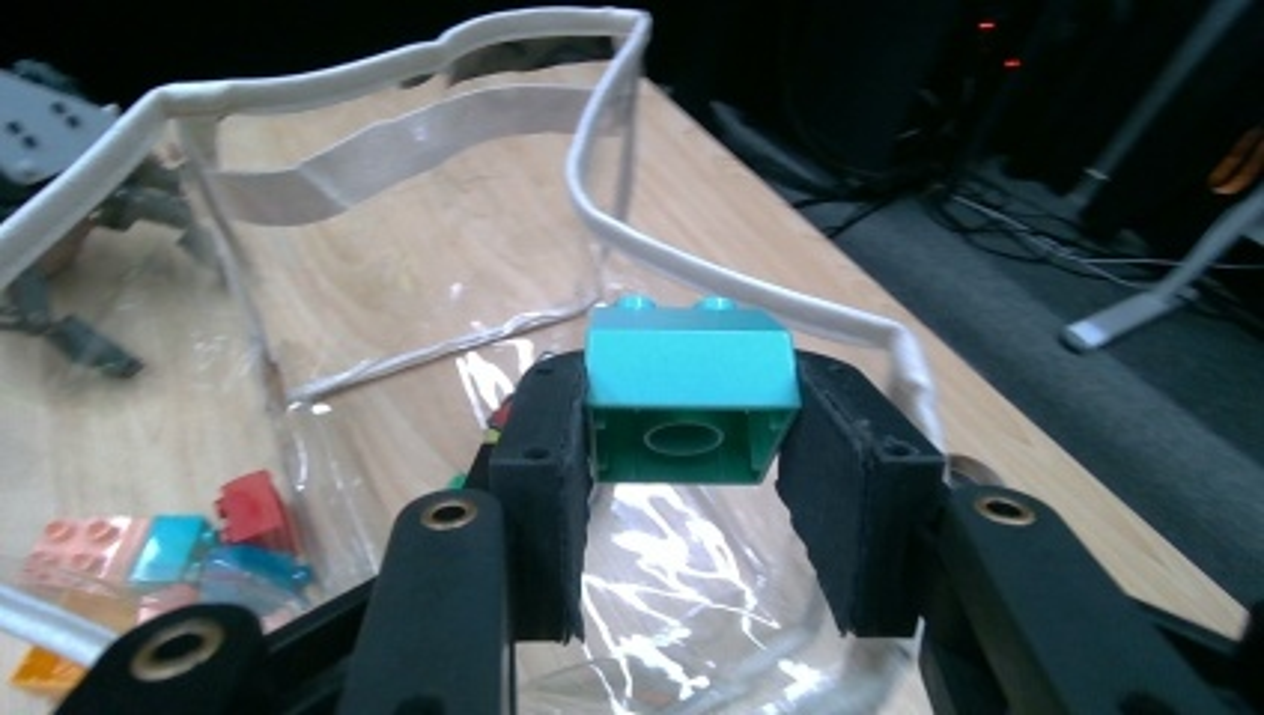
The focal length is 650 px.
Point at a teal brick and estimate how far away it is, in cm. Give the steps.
Location: (687, 403)
Opposite edges: (588, 391), (797, 391)
Size in pixels = 797 - 588 = 209 px
Actual size ~ 3.0 cm
Distance from the camera = focal length * actual size / size in pixels = 650 * 3.0 / 209 = 9.3 cm
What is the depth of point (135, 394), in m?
0.347
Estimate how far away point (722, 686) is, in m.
0.289
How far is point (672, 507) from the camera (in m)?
0.349
